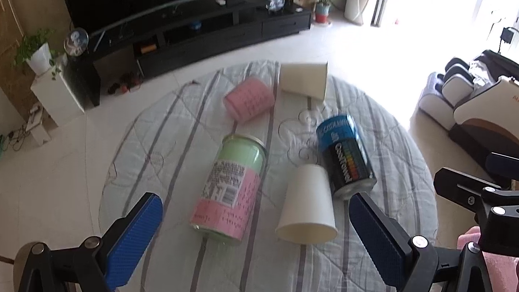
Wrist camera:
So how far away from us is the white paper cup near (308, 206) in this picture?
23.2 centimeters.
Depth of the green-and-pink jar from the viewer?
24.8 centimeters.
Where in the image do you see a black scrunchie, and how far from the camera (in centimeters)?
I can't see the black scrunchie here.
